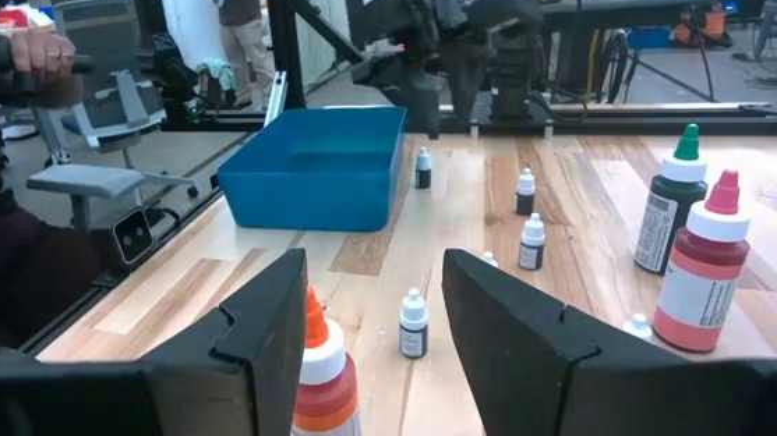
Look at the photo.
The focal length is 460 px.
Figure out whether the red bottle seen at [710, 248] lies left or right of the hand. right
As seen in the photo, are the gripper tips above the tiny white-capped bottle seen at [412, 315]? yes
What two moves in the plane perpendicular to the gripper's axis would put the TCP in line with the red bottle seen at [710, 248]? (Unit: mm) 213 mm to the right, then 71 mm down
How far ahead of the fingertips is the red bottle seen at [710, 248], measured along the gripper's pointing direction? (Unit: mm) 139 mm
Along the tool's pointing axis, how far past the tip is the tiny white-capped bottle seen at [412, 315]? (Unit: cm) 16 cm
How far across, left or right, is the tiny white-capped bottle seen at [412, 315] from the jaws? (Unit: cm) 4 cm to the right
